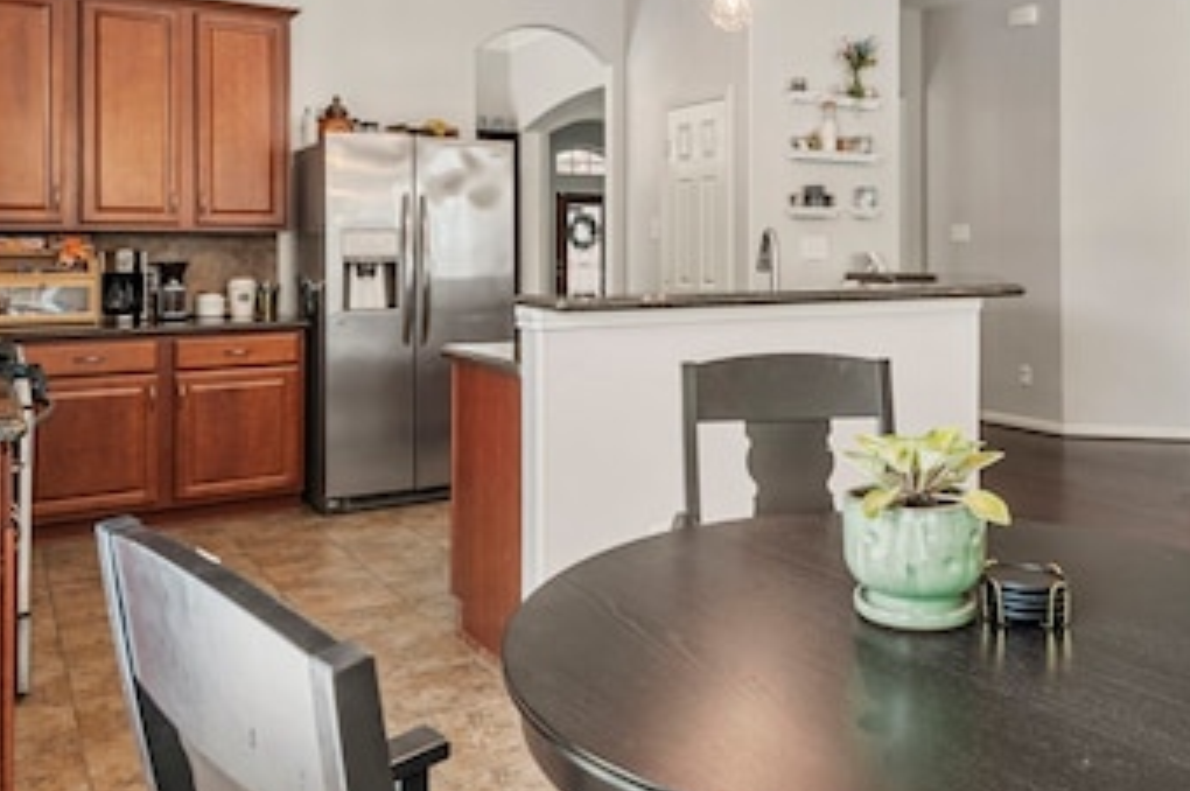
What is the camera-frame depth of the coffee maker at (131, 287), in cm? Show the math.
Opposite edges: (128, 247), (128, 327)
True size across the line of sight ≈ 36.9 cm
Size in the image = 327 − 247 = 80 px
Focal length ≈ 1100 px
Depth = focal length × true size / size in the image = 1100 × 36.9 / 80 = 507.4 cm
